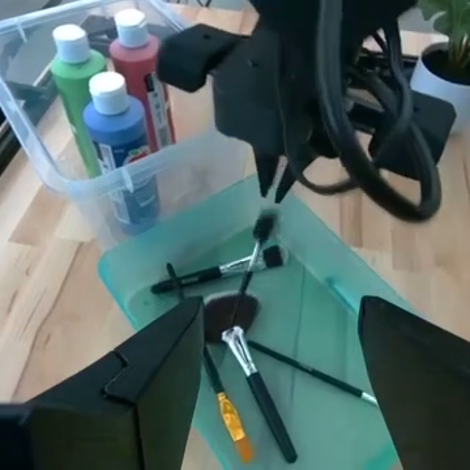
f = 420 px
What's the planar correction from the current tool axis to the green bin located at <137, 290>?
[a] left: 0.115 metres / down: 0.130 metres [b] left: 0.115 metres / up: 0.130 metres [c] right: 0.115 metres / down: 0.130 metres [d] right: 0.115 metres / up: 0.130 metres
[a] left: 0.115 metres / down: 0.130 metres
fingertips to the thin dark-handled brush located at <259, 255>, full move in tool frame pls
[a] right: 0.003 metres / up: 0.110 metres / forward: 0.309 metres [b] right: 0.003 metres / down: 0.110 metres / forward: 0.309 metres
[b] right: 0.003 metres / down: 0.110 metres / forward: 0.309 metres
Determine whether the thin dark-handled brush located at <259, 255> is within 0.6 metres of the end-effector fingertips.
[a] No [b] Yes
[b] Yes
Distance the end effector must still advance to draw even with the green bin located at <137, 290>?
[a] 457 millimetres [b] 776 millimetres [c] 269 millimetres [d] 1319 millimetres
[c] 269 millimetres
